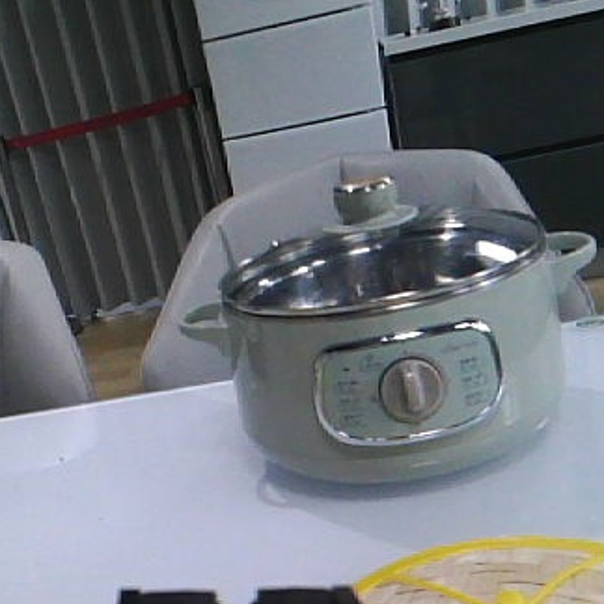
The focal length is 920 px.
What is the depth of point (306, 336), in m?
0.591
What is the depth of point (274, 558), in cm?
59.2
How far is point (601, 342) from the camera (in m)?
0.804
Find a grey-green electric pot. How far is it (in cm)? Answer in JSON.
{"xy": [392, 351], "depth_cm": 57.3}
